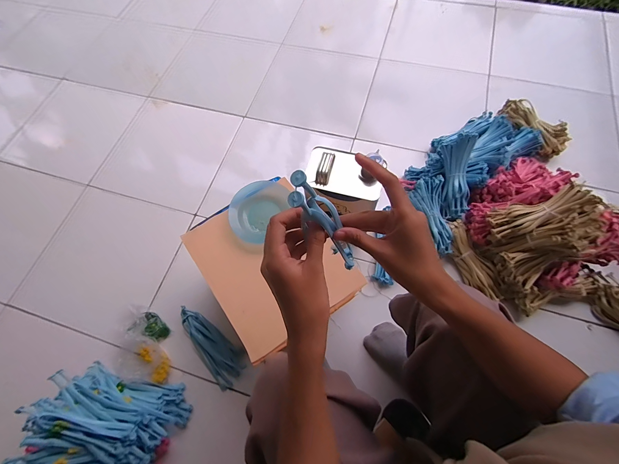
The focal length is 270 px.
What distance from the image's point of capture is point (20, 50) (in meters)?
1.260

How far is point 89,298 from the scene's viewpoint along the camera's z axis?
75.3 centimetres

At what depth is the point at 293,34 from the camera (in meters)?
1.073

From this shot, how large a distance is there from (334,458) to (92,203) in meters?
0.918

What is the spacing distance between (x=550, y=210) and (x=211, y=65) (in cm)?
116.1

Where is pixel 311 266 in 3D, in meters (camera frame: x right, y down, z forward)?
(0.002, 0.031, 0.247)

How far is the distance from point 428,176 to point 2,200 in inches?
61.63

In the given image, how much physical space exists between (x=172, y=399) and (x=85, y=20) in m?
1.692

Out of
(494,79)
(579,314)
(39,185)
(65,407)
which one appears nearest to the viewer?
(65,407)

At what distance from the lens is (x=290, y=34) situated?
1074mm

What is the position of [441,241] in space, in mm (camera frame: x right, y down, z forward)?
(332, 23, 681)

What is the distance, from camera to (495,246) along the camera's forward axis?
649mm

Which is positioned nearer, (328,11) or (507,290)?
(507,290)

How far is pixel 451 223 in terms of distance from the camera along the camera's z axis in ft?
2.380

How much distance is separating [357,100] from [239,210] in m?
0.924

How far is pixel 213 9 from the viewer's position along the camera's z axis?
3.918 feet

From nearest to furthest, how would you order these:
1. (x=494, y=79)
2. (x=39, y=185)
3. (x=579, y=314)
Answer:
(x=579, y=314)
(x=494, y=79)
(x=39, y=185)

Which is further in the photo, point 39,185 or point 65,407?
point 39,185

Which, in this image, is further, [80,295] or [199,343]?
[80,295]

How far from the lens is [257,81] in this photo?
107.2cm

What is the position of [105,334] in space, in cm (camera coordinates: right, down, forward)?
(-53.0, 26.5, 70.5)

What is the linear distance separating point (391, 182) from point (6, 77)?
79.91 inches

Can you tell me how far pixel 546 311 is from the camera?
2.168 ft
